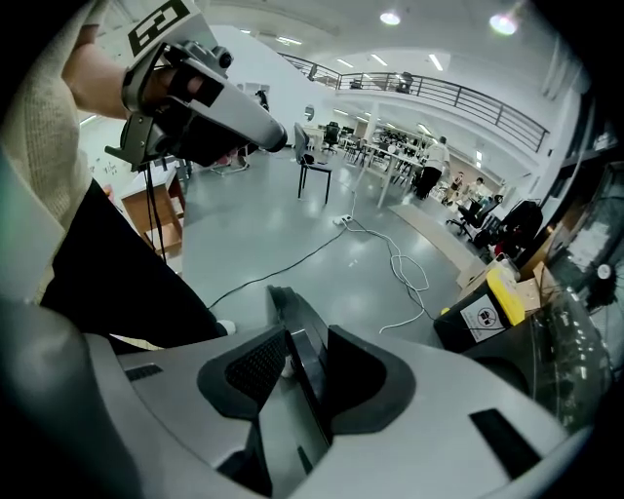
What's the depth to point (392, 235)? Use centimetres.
about 153.0 cm

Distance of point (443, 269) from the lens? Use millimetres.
about 1289 mm

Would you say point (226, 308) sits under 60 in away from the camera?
yes

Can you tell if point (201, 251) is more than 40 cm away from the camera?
yes

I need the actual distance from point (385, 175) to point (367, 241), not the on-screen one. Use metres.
about 1.088 m

